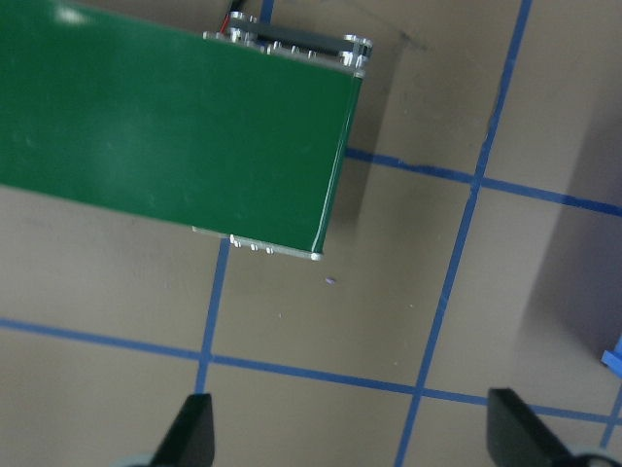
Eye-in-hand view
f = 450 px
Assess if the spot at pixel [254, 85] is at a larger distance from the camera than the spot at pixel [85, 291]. nope
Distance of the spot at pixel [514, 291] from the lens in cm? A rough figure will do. 49 cm
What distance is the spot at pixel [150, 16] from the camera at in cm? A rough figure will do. 41 cm
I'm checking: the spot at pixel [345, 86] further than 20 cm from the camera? yep
